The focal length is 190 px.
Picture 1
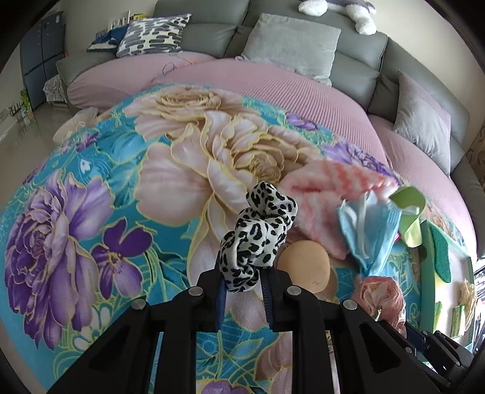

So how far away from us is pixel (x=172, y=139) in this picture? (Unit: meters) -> Roughly 0.218 m.
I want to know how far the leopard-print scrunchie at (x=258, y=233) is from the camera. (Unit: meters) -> Roughly 0.092 m.
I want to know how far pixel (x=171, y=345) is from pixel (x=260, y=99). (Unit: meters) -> Roughly 0.431 m.
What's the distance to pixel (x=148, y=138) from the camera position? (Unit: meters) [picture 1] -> Roughly 0.212 m.
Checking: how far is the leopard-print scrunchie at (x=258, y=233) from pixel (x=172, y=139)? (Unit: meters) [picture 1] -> Roughly 0.189 m.
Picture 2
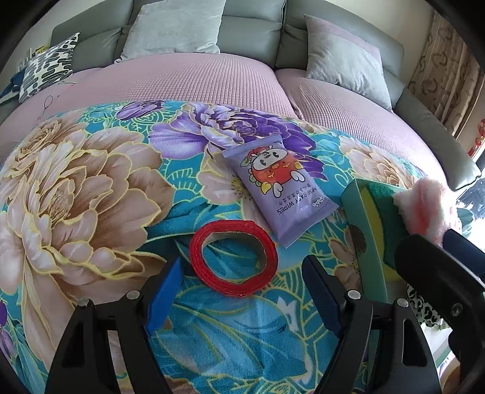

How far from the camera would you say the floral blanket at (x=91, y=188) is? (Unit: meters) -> Roughly 0.135 m.
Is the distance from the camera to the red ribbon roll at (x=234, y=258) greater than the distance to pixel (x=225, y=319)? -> Yes.
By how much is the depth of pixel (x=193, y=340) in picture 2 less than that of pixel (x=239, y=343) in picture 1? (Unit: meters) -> 0.026 m.
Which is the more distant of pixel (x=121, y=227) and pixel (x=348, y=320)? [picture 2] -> Pixel (x=121, y=227).
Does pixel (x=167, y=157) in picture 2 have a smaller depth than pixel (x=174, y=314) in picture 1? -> No.
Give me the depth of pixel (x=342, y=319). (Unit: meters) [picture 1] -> Roughly 0.058 m.
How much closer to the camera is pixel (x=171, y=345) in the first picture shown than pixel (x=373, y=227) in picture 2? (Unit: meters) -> 0.086 m.
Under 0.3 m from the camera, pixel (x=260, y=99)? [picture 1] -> No.
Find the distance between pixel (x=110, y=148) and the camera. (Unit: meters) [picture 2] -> Roughly 0.165 m.
